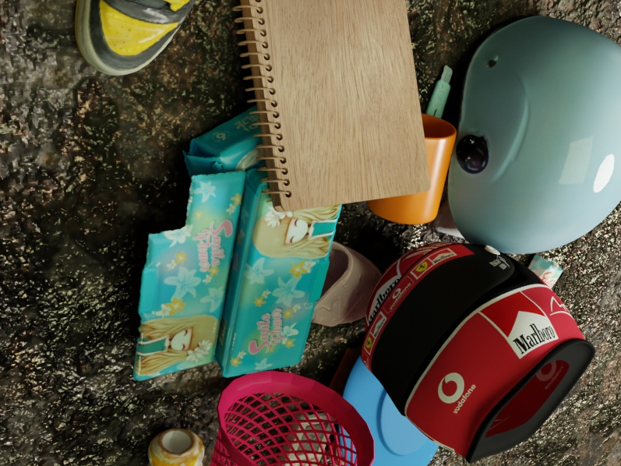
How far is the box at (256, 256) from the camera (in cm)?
66.9
